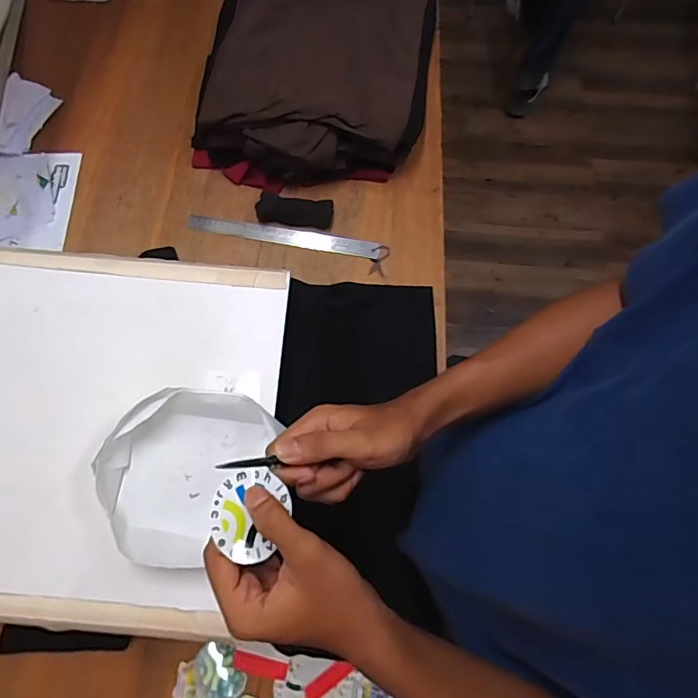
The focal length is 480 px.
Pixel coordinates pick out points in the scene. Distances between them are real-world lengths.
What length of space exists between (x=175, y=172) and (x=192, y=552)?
24.03 inches

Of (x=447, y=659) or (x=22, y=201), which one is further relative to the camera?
(x=22, y=201)

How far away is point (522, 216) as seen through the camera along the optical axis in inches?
67.61

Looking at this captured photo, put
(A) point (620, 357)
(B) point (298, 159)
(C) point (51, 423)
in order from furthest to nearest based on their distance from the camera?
(B) point (298, 159), (C) point (51, 423), (A) point (620, 357)

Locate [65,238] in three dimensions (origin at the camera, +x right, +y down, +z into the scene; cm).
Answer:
(-48.1, -19.0, 76.9)

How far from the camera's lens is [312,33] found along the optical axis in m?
0.772

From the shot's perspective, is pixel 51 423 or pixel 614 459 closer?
pixel 614 459

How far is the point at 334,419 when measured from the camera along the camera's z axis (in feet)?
1.261

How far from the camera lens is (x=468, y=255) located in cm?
167.0

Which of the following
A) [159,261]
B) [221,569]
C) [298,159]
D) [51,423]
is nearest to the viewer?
[221,569]

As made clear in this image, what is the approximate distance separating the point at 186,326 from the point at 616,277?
5.186ft

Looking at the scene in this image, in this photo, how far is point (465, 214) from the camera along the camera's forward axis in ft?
5.551

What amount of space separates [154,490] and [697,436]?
47.7 centimetres

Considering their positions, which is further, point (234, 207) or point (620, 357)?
point (234, 207)

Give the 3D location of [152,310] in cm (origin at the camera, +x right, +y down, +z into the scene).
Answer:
(-23.9, -5.0, 57.0)

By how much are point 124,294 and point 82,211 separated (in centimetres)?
33.0

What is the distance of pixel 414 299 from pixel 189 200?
1.360ft

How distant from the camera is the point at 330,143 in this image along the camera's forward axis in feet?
2.364

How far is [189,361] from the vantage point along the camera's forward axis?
0.558m

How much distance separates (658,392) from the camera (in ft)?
1.069

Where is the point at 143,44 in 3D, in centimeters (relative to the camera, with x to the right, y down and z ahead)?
(-40.3, -59.8, 85.6)

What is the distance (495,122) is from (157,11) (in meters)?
1.320

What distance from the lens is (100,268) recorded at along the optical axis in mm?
578
